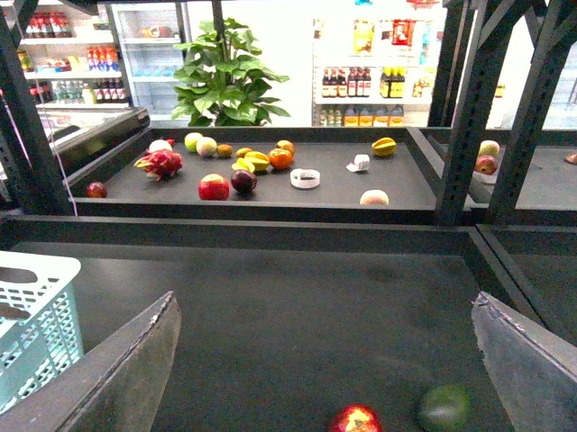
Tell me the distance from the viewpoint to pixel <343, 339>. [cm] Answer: From where the picture was taken, pixel <343, 339> is about 64.5 cm away.
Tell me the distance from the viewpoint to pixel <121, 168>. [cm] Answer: From where the picture was taken, pixel <121, 168> is about 135.8 cm away.
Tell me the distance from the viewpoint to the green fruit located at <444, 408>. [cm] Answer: From where the picture was taken, the green fruit located at <444, 408> is about 47.3 cm away.
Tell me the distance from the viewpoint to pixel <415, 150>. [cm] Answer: From where the picture was taken, pixel <415, 150> is about 133.7 cm away.
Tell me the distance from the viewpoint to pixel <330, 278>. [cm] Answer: From where the picture was taken, pixel <330, 278> is about 78.6 cm away.
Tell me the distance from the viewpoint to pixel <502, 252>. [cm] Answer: From where the picture was taken, pixel <502, 252> is about 76.0 cm away.
